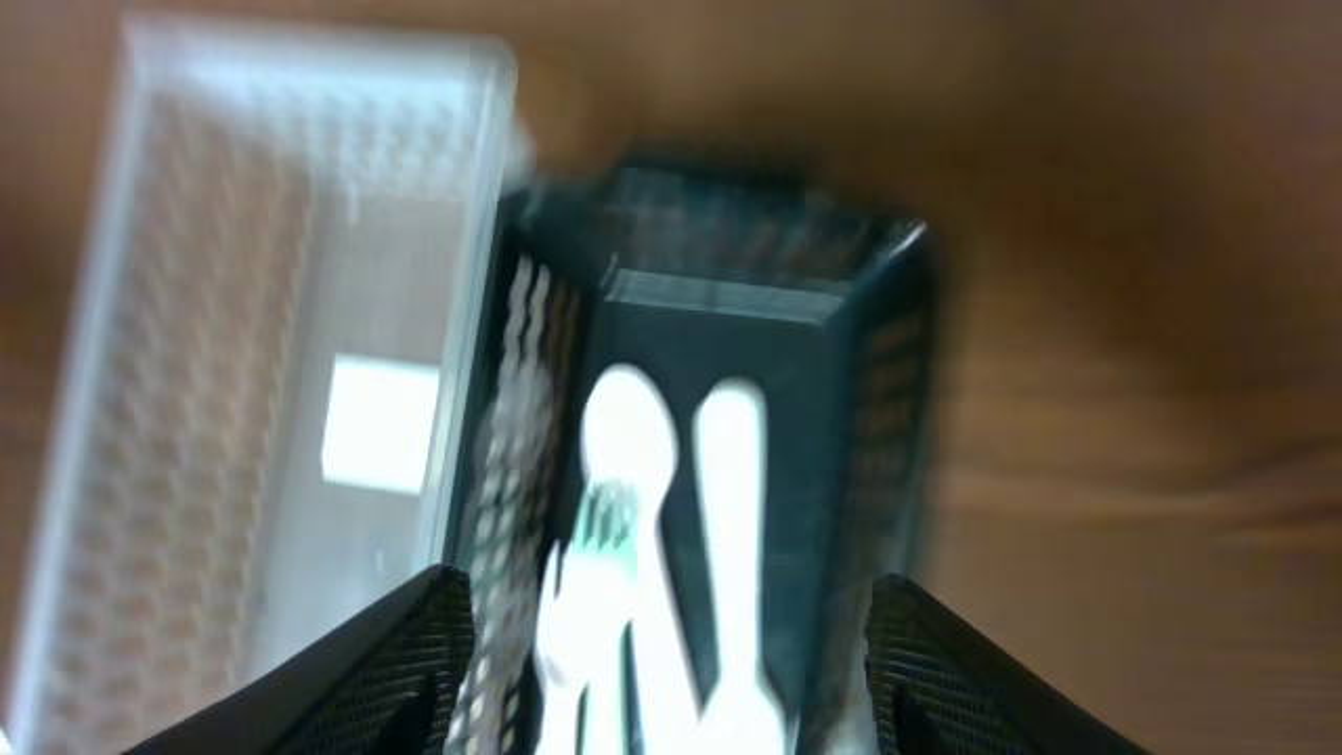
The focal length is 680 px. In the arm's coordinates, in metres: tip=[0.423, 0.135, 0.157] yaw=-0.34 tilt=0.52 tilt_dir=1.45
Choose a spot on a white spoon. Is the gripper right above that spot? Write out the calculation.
White spoon: pixel (739, 439)
Spot straight below the gripper: (721, 502)
Offset right in the picture ≈ 0.007 m
Offset up in the picture ≈ 0.024 m
Picture right, in the arm's axes = (cos(yaw), sin(yaw)) = (cos(-0.34), sin(-0.34)) = (0.943, -0.333)
Picture up, in the arm's axes = (-sin(yaw), cos(yaw)) = (0.333, 0.943)
Move = offset right × picture right + offset up × picture up = 0.007 × (0.943, -0.333) + 0.024 × (0.333, 0.943) = (0.015, 0.020) m
New position = tip + move = (0.423, 0.135) + (0.015, 0.020) = (0.438, 0.155) m
Length of the move = √(0.015² + 0.020²) = 0.025 m
Lined up (within 0.02 m)? 0.025 ≥ 0.02, so no
